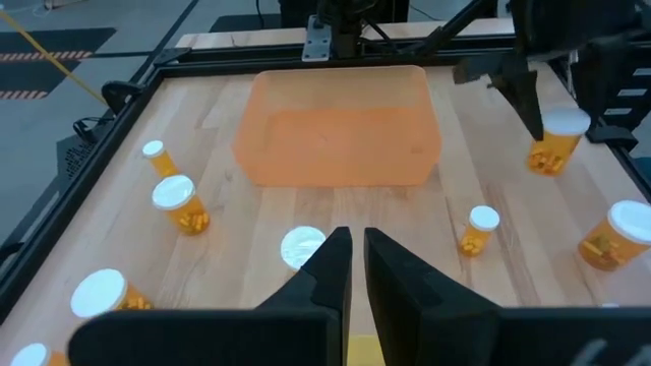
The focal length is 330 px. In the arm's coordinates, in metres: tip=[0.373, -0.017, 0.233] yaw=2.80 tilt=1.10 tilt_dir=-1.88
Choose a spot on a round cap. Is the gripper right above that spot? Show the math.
Round cap: pixel (629, 212)
Going straight down, the gripper lands: below the picture
Gap right in the picture: about 0.258 m
Gap up in the picture: about 0.129 m
Picture right, in the arm's axes = (cos(yaw), sin(yaw)) = (cos(2.80), sin(2.80)) = (-0.942, 0.335)
Picture up, in the arm's axes = (-sin(yaw), cos(yaw)) = (-0.335, -0.942)
Move = gap right * picture right + gap up * picture up = 0.258 * (-0.942, 0.335) + 0.129 * (-0.335, -0.942) = (-0.286, -0.035) m
Target = tip + move = (0.373, -0.017) + (-0.286, -0.035) = (0.087, -0.052) m
Length of the move = sqrt((-0.286)^2 + (-0.035)^2) = 0.288 m
Lined up (within 0.02 m)? 0.288 >= 0.02, so no
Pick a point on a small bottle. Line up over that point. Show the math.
Small bottle: pixel (175, 198)
Going straight down, the gripper lands: below the picture
Gap right in the picture: about -0.187 m
Gap up in the picture: about 0.172 m
Picture right, in the arm's axes = (cos(yaw), sin(yaw)) = (cos(2.80), sin(2.80)) = (-0.942, 0.335)
Picture up, in the arm's axes = (-sin(yaw), cos(yaw)) = (-0.335, -0.942)
Move = gap right * picture right + gap up * picture up = -0.187 * (-0.942, 0.335) + 0.172 * (-0.335, -0.942) = (0.119, -0.225) m
Target = tip + move = (0.373, -0.017) + (0.119, -0.225) = (0.492, -0.242) m
Length of the move = sqrt(0.119^2 + (-0.225)^2) = 0.255 m
Already lined up (within 0.02 m)? 0.255 >= 0.02, so no
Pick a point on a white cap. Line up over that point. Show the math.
White cap: pixel (100, 293)
Going straight down, the gripper lands: below the picture
Gap right in the picture: about -0.226 m
Gap up in the picture: about 0.067 m
Picture right, in the arm's axes = (cos(yaw), sin(yaw)) = (cos(2.80), sin(2.80)) = (-0.942, 0.335)
Picture up, in the arm's axes = (-sin(yaw), cos(yaw)) = (-0.335, -0.942)
Move = gap right * picture right + gap up * picture up = -0.226 * (-0.942, 0.335) + 0.067 * (-0.335, -0.942) = (0.190, -0.139) m
Target = tip + move = (0.373, -0.017) + (0.190, -0.139) = (0.563, -0.156) m
Length of the move = sqrt(0.190^2 + (-0.139)^2) = 0.235 m
Already lined up (within 0.02 m)? 0.235 >= 0.02, so no
